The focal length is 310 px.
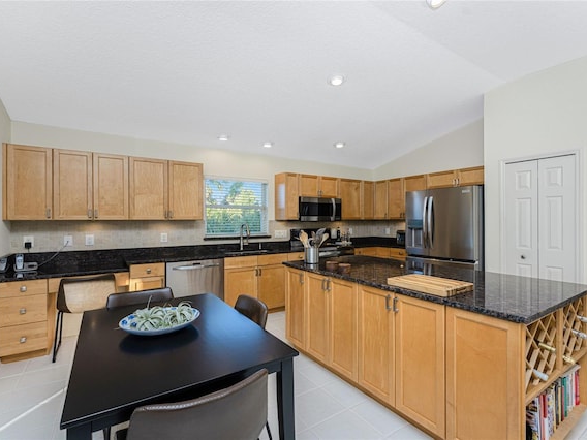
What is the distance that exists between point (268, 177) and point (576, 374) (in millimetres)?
4206

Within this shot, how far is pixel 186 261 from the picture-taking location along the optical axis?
3784mm

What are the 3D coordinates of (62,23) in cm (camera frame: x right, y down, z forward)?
(-163, -139, 227)

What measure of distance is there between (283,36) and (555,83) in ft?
9.14

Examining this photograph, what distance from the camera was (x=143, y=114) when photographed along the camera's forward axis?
11.5 feet

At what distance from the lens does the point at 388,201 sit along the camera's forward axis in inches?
223

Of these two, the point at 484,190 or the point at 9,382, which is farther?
the point at 484,190

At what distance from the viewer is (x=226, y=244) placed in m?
4.68

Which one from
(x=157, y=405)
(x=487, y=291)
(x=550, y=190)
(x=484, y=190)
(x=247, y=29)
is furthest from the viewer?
(x=484, y=190)

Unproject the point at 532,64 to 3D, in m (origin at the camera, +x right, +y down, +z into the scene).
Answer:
(2.42, -1.57, 3.00)

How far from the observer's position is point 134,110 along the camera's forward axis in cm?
341

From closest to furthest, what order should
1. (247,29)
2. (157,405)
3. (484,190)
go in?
(157,405) < (247,29) < (484,190)

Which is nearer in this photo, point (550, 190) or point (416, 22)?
point (416, 22)

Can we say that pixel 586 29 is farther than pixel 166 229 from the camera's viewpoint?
No

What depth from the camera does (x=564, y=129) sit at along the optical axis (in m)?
2.99

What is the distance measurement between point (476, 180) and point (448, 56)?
6.63 feet

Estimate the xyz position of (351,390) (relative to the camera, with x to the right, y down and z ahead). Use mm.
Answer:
(449, 1302, 2335)

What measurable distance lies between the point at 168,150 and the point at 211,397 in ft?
12.5

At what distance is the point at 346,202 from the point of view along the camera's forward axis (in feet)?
18.2

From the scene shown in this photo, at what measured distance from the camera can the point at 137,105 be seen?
3.34 m

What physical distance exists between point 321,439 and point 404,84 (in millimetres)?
3370

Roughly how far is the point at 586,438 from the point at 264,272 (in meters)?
3.43

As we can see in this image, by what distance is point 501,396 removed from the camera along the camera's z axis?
143cm
